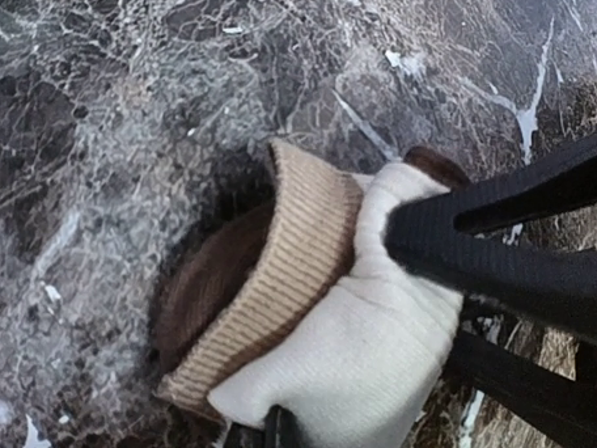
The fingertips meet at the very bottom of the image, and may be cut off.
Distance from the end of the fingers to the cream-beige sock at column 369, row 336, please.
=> 32 millimeters
